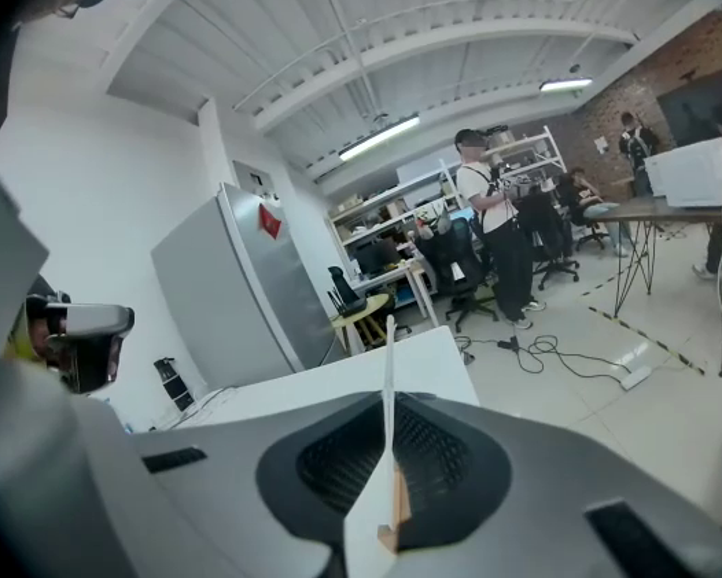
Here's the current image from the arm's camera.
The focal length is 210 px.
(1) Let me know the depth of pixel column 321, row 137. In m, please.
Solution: 2.490 m
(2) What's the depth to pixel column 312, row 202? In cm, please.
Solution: 294.2 cm
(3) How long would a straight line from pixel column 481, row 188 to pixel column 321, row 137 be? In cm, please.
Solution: 228.7 cm
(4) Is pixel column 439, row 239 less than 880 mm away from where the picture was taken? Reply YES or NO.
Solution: NO
